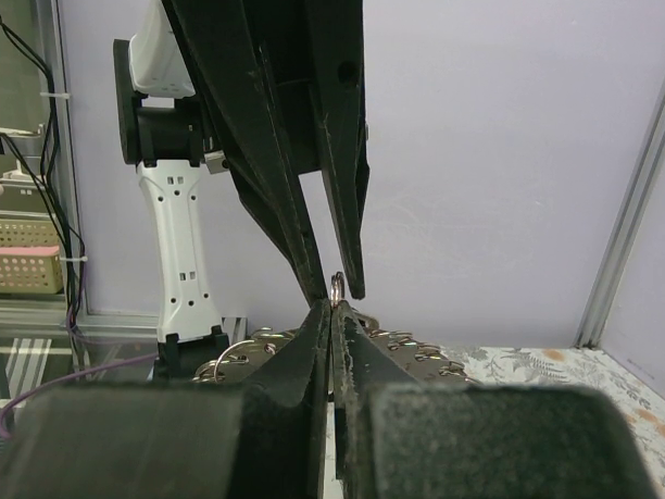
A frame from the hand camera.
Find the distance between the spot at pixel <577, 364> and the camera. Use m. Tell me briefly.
The distance between the lens and the spot at pixel <577, 364> is 0.784m.
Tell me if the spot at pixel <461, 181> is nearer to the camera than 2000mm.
Yep.
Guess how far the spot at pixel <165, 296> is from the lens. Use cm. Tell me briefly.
The spot at pixel <165, 296> sits 44.5cm from the camera.
